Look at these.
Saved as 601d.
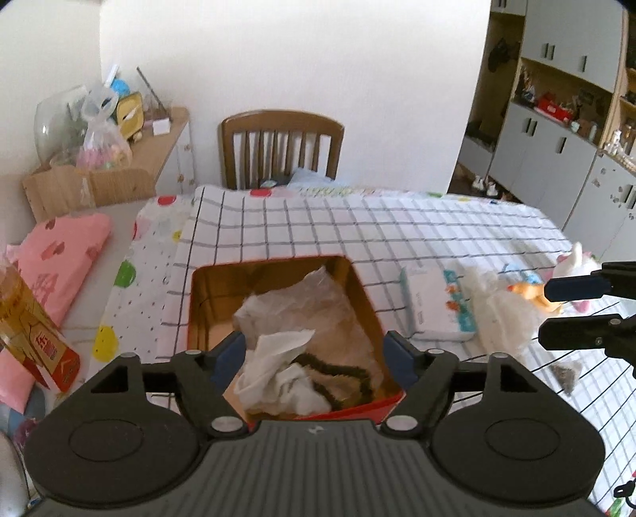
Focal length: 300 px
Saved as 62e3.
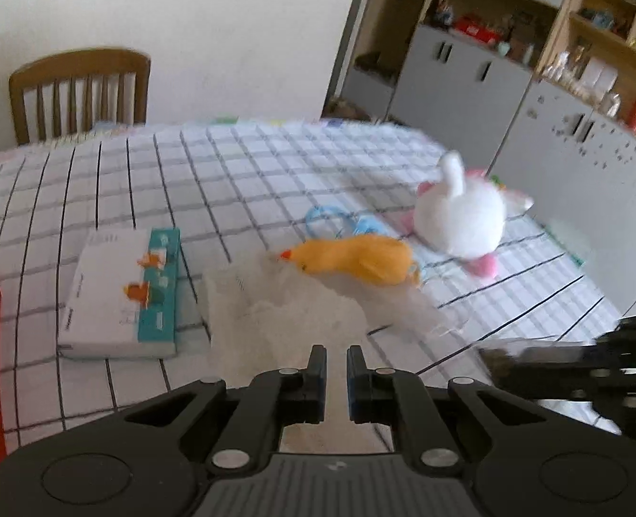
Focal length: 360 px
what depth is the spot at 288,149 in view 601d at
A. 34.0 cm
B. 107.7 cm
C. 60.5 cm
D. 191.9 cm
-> B. 107.7 cm
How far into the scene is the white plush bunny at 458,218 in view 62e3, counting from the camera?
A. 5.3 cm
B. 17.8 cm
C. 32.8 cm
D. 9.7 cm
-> C. 32.8 cm
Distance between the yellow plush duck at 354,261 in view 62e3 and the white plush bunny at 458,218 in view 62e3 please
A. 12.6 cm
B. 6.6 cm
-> A. 12.6 cm
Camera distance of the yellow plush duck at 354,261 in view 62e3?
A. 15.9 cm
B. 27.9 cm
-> B. 27.9 cm
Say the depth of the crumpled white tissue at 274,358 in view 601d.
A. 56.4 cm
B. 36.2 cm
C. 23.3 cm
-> C. 23.3 cm
